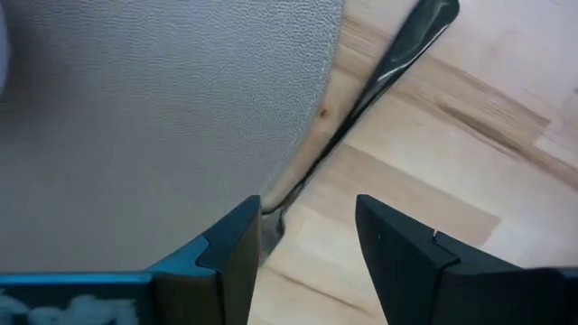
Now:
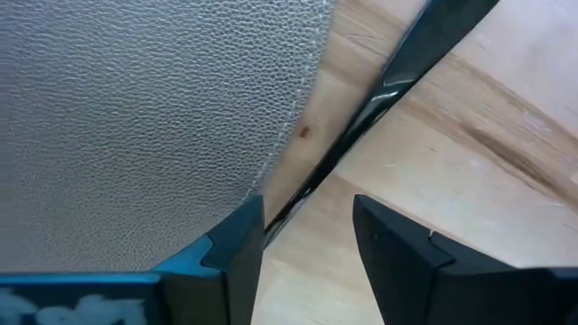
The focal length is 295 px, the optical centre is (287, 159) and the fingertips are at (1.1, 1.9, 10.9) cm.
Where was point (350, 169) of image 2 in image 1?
[357, 139]
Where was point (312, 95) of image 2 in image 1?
[326, 87]
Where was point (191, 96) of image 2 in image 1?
[245, 90]
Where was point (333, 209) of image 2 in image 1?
[347, 170]
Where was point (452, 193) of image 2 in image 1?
[435, 156]
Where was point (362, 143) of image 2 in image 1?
[364, 120]
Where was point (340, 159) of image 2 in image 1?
[347, 132]
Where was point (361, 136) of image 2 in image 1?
[363, 115]
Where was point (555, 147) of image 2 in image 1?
[517, 119]
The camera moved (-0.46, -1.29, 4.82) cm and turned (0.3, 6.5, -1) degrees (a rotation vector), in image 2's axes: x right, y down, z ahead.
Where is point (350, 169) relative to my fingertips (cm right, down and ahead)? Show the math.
Same point in image 1: (357, 139)
Lens distortion: small
With the camera's turn undone = (357, 139) rotated by (-0.3, -6.5, 1) degrees = (323, 142)
Shift in x = 323 - 350 = -27 px
Pixels from centre = 323 - 287 = 36 px
Depth = (focal length * move right - pixels from centre * move ahead) / shift = (295 * (-0.46) - 36 * 4.82) / (-27) = (-135.7 - 173.52) / (-27) = -309.22 / (-27) = 11.5 cm
Right of the camera = (x - centre x) * depth / focal length = (350 - 287) * 11.5 / 295 = 2.5 cm
Down from the camera = (y - centre y) * depth / focal length = (169 - 159) * 11.5 / 295 = 0.4 cm
Offset = (right, down, depth) - fingertips = (2.5, 0.4, 11.5) - (1.1, 1.9, 10.9) = (1.4, -1.5, 0.6) cm
Would closing now pinch that exact spot? maybe
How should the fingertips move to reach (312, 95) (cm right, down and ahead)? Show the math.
Same point in image 1: (326, 87)
Lens distortion: small
With the camera's turn undone = (326, 87) rotated by (-0.3, -6.5, 1) degrees = (294, 90)
Shift in x = 294 - 312 = -18 px
Pixels from centre = 294 - 287 = 7 px
Depth = (focal length * move right - pixels from centre * move ahead) / shift = (295 * (-0.46) - 7 * 4.82) / (-18) = (-135.7 - 33.74) / (-18) = -169.44 / (-18) = 9.4 cm
Right of the camera = (x - centre x) * depth / focal length = (312 - 287) * 9.4 / 295 = 0.8 cm
Down from the camera = (y - centre y) * depth / focal length = (95 - 159) * 9.4 / 295 = -2.0 cm
Offset = (right, down, depth) - fingertips = (0.8, -2.0, 9.4) - (1.1, 1.9, 10.9) = (-0.3, -3.9, -1.5) cm
Would closing now pinch that exact spot? no
